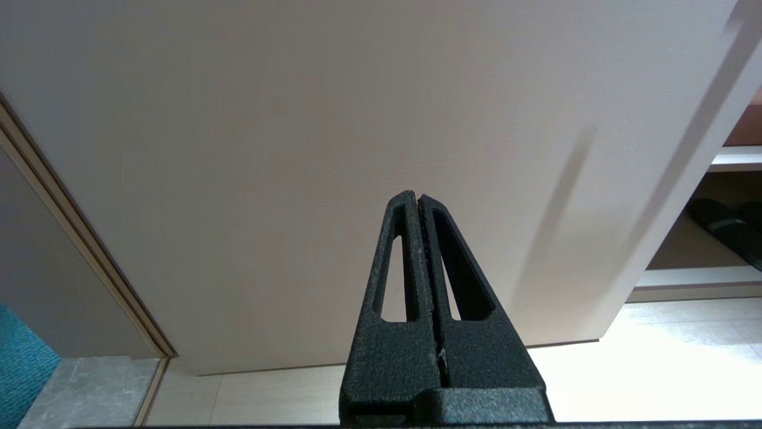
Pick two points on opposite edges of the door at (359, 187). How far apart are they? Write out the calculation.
True size ≈ 94.7 cm
Edges: (68, 187), (694, 187)
Size in pixels = 694 - 68 = 626 px
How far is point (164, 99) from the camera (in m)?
0.46
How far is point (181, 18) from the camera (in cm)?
40.3
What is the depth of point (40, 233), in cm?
60.6
